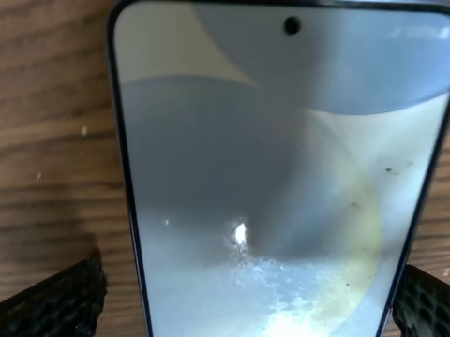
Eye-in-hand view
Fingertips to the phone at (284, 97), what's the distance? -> 5.7 cm
